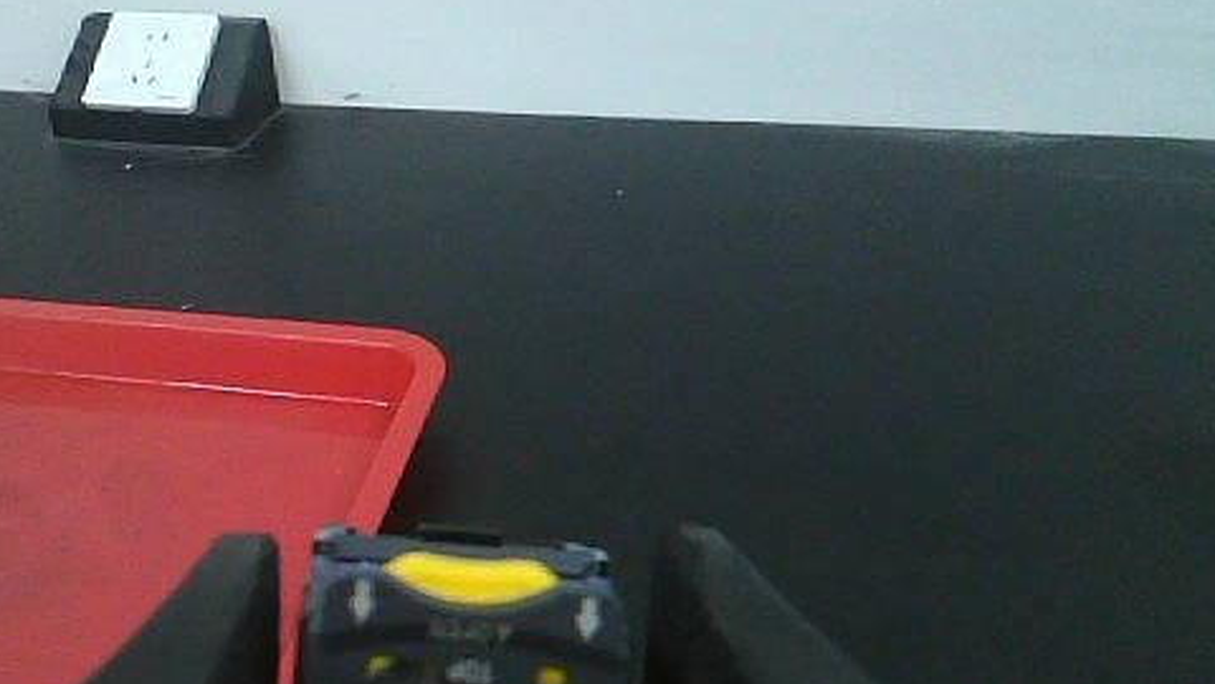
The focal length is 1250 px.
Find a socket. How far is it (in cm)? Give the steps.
Pixel: (165, 72)
Edges: (92, 63), (208, 63)
Apparent span = 208 − 92 = 116 px
Actual span ≈ 9.0 cm
Distance = focal length × actual span / apparent span = 1250 × 9.0 / 116 = 97.0 cm
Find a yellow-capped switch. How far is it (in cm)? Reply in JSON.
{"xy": [461, 637], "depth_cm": 9.5}
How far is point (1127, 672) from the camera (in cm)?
44.8
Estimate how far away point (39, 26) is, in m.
0.99
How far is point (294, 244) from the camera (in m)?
0.77
